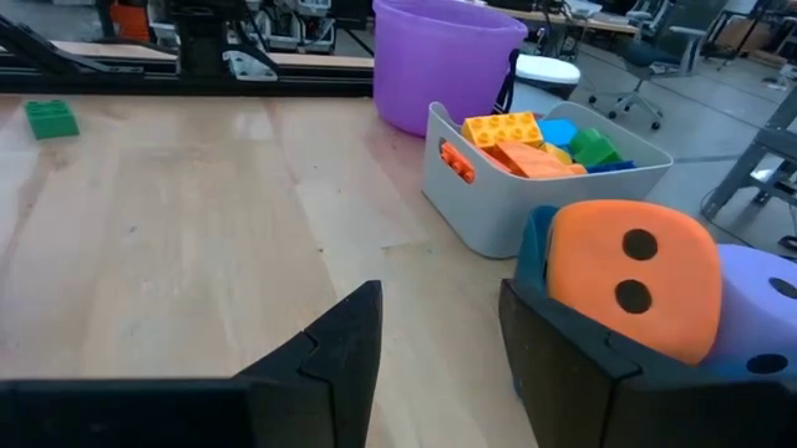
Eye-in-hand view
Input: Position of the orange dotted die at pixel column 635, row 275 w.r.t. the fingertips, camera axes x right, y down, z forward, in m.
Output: [0.108, 0.006, 0.092]
